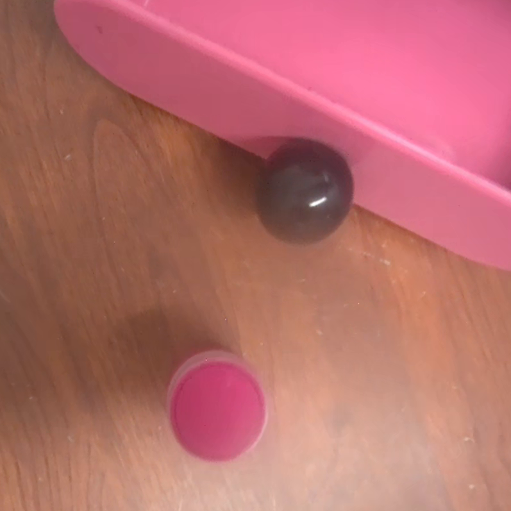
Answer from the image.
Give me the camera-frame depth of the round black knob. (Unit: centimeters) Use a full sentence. In this image, the depth of the round black knob is roughly 13.4cm.
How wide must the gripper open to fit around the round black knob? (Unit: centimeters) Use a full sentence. A grasp on the round black knob requires a jaw opening of about 2.9cm.
